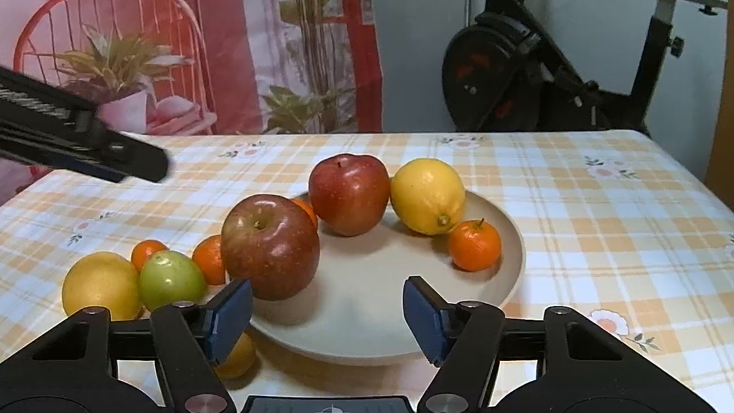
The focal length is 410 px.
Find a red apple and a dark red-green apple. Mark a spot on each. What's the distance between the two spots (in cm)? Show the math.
Red apple: at (349, 192), depth: about 28.2 cm
Dark red-green apple: at (270, 244), depth: about 23.0 cm
Gap across the image: about 5.6 cm
Depth gap = 28.2 - 23.0 = 5.2 cm
Distance = sqrt(gap across the image^2 + depth gap^2) = sqrt(5.6^2 + 5.2^2) = 7.6 cm
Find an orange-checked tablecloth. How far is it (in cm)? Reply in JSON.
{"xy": [593, 217], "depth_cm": 29.2}
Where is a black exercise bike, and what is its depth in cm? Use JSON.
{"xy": [538, 69], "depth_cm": 112.4}
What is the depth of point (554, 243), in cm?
27.4
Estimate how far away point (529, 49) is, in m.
1.08
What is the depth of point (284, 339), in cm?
21.6
